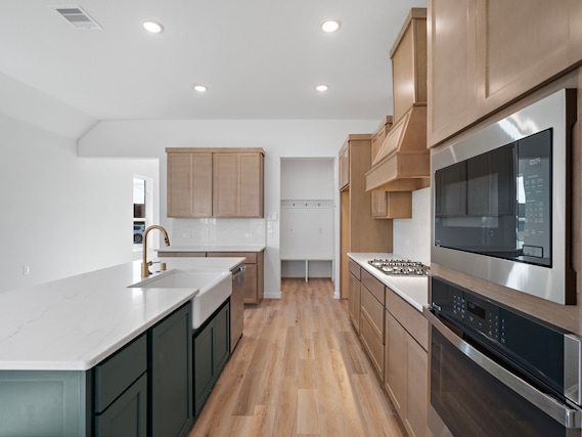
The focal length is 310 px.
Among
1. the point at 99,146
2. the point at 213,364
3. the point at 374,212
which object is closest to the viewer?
the point at 213,364

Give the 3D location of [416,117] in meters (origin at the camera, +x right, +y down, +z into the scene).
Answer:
(0.83, -0.66, 2.02)

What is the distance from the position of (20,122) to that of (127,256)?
10.7 feet

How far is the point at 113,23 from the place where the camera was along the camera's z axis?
2705 millimetres

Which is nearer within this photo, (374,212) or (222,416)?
(222,416)

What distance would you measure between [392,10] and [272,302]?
4.01 meters

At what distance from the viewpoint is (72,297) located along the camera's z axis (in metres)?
1.68

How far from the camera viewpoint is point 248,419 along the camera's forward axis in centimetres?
203

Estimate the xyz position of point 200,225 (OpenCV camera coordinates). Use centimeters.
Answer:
(-151, 12, 534)

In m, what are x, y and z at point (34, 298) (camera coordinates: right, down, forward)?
(-1.32, 0.41, 1.67)

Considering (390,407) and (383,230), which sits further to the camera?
(383,230)

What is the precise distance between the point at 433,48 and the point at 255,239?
14.2 ft

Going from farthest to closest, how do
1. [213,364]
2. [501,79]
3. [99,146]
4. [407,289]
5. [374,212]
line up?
[99,146], [374,212], [213,364], [407,289], [501,79]

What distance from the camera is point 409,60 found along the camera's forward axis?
2.19m

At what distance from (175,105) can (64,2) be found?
7.17ft

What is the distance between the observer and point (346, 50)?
3.06 m

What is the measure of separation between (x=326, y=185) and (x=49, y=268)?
5.00 m

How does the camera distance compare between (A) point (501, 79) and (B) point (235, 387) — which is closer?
(A) point (501, 79)

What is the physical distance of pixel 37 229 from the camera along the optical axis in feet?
16.2

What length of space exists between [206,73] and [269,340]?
10.0 ft

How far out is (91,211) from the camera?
6.07 meters

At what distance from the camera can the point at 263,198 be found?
16.9 ft

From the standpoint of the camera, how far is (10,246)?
14.9 ft
